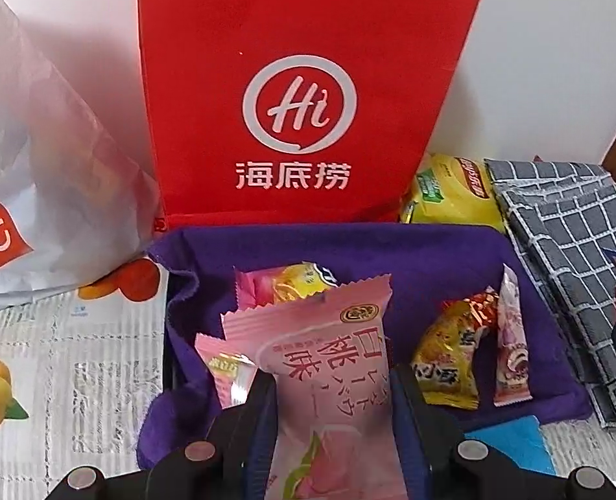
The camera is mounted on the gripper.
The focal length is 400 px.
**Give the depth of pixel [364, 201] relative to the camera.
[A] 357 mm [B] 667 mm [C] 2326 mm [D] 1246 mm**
A

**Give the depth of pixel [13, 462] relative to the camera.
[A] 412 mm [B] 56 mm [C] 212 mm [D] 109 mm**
C

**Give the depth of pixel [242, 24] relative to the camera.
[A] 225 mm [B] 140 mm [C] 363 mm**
A

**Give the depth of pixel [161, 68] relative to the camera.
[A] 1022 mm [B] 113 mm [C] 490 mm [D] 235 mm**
D

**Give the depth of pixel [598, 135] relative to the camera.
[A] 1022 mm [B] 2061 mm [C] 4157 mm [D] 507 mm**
D

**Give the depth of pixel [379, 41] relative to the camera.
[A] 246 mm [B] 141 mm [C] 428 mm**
A

